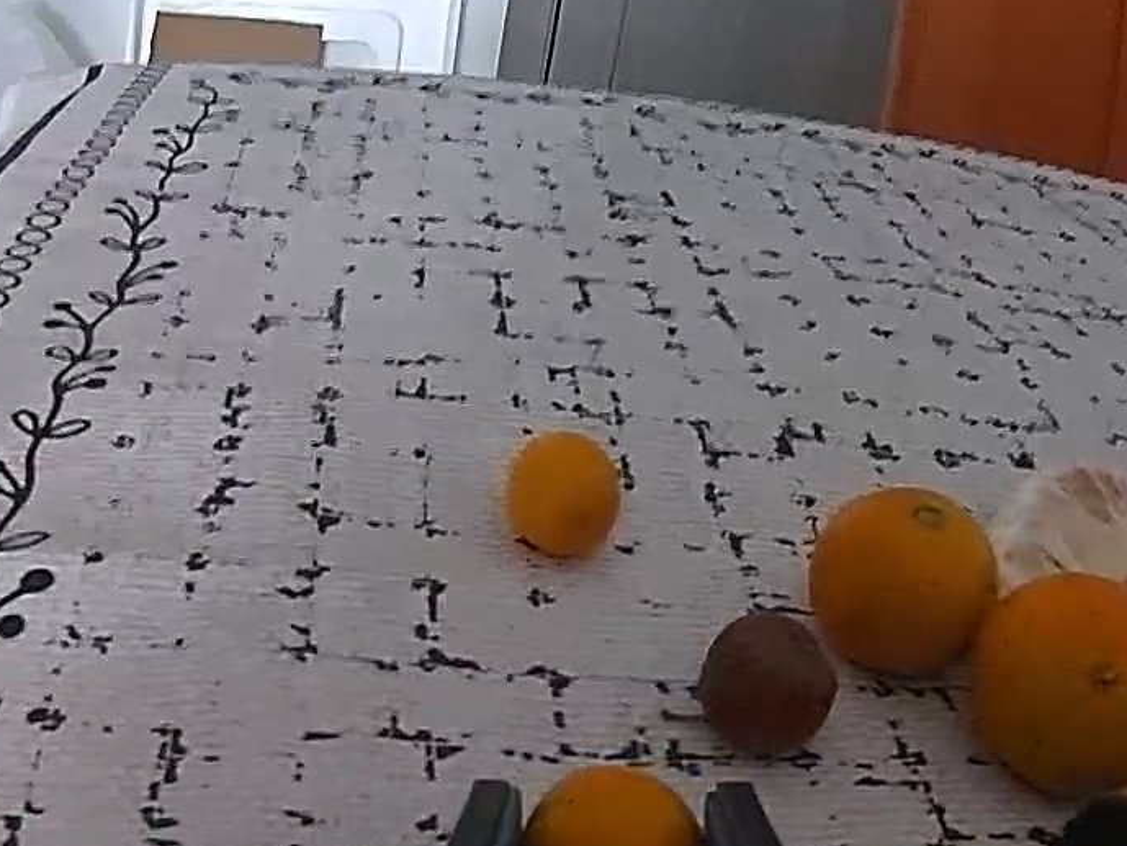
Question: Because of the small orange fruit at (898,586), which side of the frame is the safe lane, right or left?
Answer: Left.

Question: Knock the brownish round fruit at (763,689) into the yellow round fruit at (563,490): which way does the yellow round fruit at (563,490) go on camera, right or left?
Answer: Left.

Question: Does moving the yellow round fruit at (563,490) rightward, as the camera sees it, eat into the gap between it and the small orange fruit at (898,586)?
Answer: Yes.

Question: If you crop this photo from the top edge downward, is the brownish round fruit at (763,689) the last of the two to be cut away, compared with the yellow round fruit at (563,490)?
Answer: Yes.

